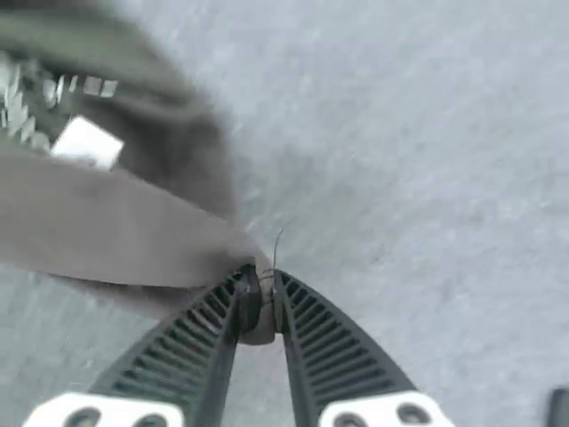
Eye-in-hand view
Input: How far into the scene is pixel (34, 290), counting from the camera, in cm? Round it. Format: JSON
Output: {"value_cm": 22}
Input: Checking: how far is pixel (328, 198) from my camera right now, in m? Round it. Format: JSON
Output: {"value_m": 0.28}
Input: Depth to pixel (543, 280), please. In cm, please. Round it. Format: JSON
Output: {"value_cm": 35}
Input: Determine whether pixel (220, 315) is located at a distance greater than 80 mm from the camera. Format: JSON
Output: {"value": true}
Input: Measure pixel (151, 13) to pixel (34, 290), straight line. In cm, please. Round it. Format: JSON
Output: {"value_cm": 17}
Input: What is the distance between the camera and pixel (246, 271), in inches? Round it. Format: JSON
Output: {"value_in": 5}
